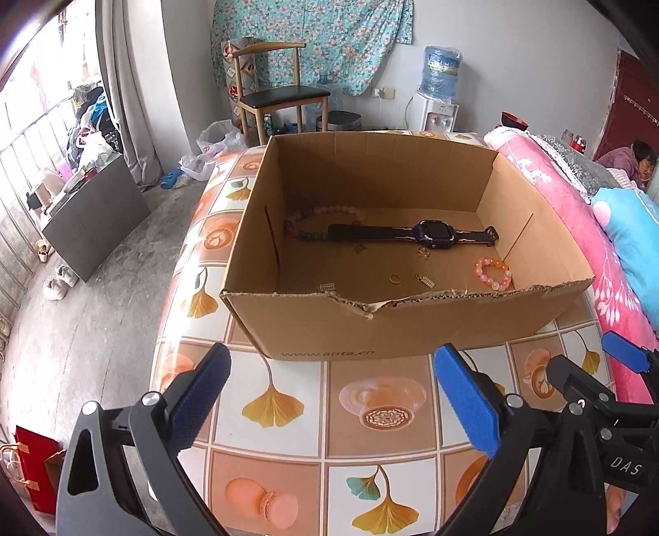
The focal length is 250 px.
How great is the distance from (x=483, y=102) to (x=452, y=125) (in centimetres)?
44.9

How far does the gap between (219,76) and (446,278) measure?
1924mm

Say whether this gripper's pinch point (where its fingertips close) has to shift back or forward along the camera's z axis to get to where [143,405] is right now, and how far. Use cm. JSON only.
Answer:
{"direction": "back", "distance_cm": 7.3}

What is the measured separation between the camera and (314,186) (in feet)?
1.019

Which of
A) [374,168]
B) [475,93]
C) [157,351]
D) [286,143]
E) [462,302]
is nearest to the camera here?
[462,302]

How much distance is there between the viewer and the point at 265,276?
0.704 ft

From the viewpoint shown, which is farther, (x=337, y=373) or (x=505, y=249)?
(x=505, y=249)

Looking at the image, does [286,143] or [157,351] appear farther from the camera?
[286,143]

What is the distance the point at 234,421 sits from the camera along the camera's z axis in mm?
182

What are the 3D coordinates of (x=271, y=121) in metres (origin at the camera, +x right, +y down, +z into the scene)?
(-0.403, -1.080, 1.473)

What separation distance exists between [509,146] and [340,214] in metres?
0.586

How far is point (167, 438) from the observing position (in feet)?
0.171

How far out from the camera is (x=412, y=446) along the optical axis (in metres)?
0.170

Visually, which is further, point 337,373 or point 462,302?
point 337,373

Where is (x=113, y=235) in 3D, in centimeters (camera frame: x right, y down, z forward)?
(-111.3, -21.8, 93.5)

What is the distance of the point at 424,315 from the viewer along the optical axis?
0.479ft

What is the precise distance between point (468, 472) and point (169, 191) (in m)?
1.667

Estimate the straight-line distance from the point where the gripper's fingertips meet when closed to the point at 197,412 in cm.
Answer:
7.5

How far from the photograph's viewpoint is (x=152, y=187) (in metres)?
1.276

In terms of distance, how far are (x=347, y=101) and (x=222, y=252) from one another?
1733mm

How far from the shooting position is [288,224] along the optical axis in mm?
313

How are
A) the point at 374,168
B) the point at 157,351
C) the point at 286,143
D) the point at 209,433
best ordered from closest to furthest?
the point at 209,433, the point at 157,351, the point at 286,143, the point at 374,168

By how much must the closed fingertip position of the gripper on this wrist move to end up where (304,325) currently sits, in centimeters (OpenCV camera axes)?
(-1.5, -0.5, 2.3)

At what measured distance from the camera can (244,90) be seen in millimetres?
1221

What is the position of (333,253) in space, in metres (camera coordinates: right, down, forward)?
(0.004, -0.028, 0.292)

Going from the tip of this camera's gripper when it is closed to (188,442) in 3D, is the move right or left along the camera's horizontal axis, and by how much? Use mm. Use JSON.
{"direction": "left", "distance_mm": 48}

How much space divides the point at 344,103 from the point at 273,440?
1.919 metres
